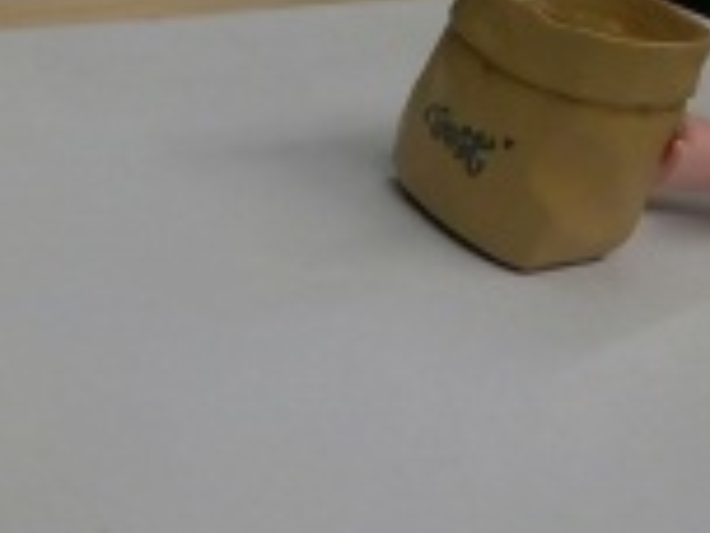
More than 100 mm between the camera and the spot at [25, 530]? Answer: yep
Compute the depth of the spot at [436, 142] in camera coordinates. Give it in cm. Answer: approximately 34 cm
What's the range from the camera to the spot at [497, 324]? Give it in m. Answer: approximately 0.31 m
